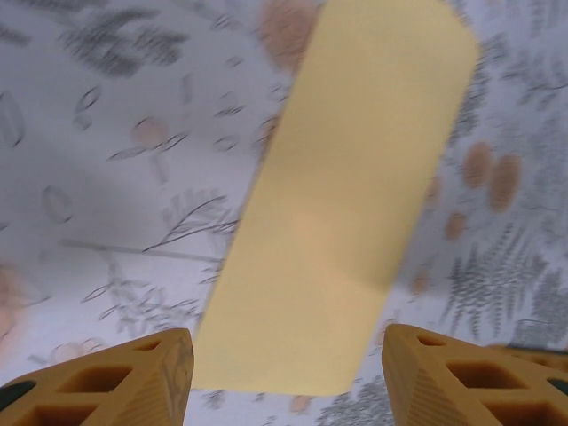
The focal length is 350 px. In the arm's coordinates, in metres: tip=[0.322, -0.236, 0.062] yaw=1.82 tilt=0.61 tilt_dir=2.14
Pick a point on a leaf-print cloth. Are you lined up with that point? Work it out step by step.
Leaf-print cloth: at (140, 106)
Spot straight below the gripper: (214, 277)
Gap right in the picture ≈ -0.020 m
Gap up in the picture ≈ 0.064 m
Picture right, in the arm's axes = (cos(yaw), sin(yaw)) = (cos(1.82), sin(1.82)) = (-0.247, 0.969)
Picture up, in the arm's axes = (-sin(yaw), cos(yaw)) = (-0.969, -0.247)
Move = gap right × picture right + gap up × picture up = -0.020 × (-0.247, 0.969) + 0.064 × (-0.969, -0.247) = (-0.057, -0.035) m
Goal = tip + move = (0.322, -0.236) + (-0.057, -0.035) = (0.265, -0.271) m
Distance to move = √((-0.057)² + (-0.035)²) = 0.067 m
Lined up (within 0.02 m)? 0.067 ≥ 0.02, so no
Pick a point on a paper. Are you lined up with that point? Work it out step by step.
Paper: at (303, 288)
Spot straight below the gripper: (214, 277)
Gap right in the picture ≈ 0.043 m
Gap up in the picture ≈ -0.017 m
Picture right, in the arm's axes = (cos(yaw), sin(yaw)) = (cos(1.82), sin(1.82)) = (-0.247, 0.969)
Picture up, in the arm's axes = (-sin(yaw), cos(yaw)) = (-0.969, -0.247)
Move = gap right × picture right + gap up × picture up = 0.043 × (-0.247, 0.969) + (-0.017) × (-0.969, -0.247) = (0.006, 0.046) m
Goal = tip + move = (0.322, -0.236) + (0.006, 0.046) = (0.328, -0.190) m
Distance to move = √(0.006² + 0.046²) = 0.046 m
Lined up (within 0.02 m)? 0.046 ≥ 0.02, so no
